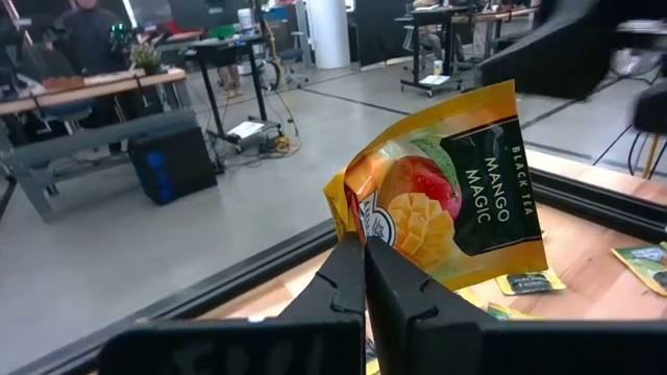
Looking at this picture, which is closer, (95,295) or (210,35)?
(95,295)

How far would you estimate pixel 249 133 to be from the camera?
3.273m

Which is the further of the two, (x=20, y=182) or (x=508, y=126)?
(x=20, y=182)

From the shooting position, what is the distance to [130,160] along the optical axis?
8.674 feet

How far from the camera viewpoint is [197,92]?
3.616m

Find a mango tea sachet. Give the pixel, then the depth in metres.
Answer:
[448,193], 0.116 metres

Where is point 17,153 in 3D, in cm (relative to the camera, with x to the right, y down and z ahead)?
(-213.8, -24.8, 223.8)

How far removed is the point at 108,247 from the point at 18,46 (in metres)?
1.938

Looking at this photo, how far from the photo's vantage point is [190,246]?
2.058 metres

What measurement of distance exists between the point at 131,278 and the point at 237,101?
3274 mm

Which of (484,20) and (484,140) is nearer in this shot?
(484,140)

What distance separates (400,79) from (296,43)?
2311 millimetres

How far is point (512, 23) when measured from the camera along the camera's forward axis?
15.430ft

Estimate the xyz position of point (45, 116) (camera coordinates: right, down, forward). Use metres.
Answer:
(-2.065, -0.529, 2.368)

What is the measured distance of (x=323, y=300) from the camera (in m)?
0.065

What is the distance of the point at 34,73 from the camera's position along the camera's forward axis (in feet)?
8.423

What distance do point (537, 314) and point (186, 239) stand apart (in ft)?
6.995

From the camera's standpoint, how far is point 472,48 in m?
4.691
